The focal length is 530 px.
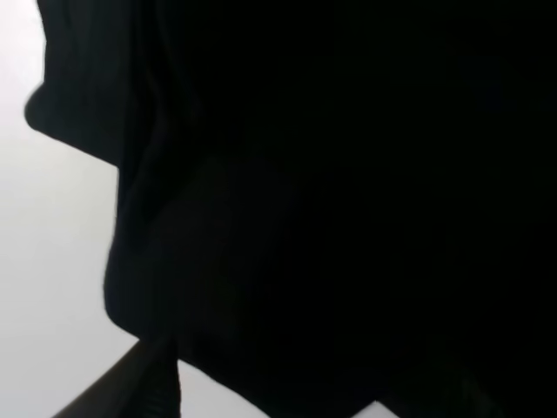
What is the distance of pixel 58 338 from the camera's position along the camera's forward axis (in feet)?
1.04

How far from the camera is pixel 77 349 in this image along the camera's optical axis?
31.0 centimetres

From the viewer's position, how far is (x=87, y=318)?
11.70 inches

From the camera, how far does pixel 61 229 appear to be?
0.961 feet

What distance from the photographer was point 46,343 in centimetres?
32.8

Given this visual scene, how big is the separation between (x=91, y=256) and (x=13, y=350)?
5.00 inches

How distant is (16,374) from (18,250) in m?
0.10

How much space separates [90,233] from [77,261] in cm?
2.2

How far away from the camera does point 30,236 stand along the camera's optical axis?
12.27 inches

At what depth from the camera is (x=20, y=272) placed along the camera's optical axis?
1.075ft

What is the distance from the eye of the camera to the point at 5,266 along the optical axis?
335mm

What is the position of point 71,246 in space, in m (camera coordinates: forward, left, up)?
(0.291, 0.114, -0.020)

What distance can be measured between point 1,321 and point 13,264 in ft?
0.18

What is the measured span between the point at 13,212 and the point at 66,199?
2.13 inches

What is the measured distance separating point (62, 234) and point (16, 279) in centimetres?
6.6

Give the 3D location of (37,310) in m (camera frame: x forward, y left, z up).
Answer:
(0.326, 0.148, -0.061)

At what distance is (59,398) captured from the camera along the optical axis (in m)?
0.34

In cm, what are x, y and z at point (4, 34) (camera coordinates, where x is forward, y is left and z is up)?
(28.2, 14.6, 9.3)
